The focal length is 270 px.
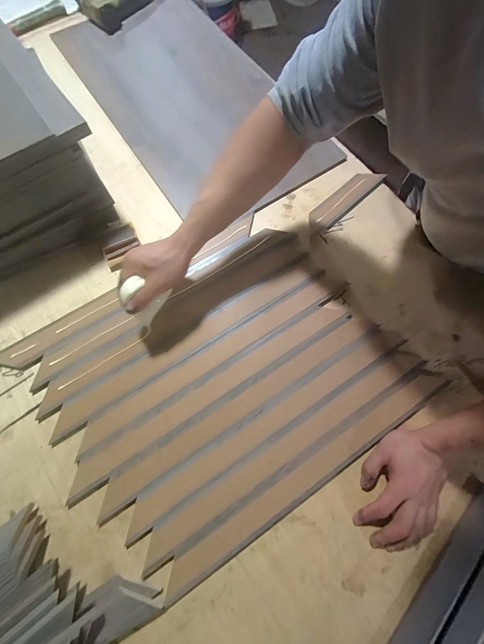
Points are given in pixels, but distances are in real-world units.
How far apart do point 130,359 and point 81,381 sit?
0.084 m

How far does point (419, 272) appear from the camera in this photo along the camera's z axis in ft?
1.669

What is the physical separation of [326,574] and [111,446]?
35.9 centimetres

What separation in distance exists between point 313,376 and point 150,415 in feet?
0.882

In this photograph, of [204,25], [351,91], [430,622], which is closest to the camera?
[351,91]

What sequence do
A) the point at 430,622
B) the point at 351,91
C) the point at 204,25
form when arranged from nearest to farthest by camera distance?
the point at 351,91
the point at 430,622
the point at 204,25

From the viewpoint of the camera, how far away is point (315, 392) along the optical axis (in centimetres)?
43.1

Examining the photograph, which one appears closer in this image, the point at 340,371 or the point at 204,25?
the point at 340,371

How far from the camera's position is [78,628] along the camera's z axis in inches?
12.34

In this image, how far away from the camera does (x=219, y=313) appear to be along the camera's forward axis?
465 mm

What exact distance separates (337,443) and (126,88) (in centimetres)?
87.3

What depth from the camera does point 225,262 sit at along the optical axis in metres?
0.491

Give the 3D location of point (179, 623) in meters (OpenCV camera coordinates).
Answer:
(-0.083, 0.403, 0.355)

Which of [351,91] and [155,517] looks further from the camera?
[155,517]

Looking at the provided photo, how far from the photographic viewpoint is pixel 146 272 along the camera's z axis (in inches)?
14.71

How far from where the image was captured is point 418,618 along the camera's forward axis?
0.352 meters

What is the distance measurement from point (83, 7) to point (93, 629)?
1.284 metres

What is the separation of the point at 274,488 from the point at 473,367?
1.273 feet

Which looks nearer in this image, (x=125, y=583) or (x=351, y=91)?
(x=351, y=91)

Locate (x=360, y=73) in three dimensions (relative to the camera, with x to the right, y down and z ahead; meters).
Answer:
(0.112, -0.235, 0.251)

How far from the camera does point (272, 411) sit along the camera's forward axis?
0.422m

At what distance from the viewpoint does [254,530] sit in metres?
0.380

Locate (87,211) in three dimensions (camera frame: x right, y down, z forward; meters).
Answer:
(-0.276, -0.197, 0.475)
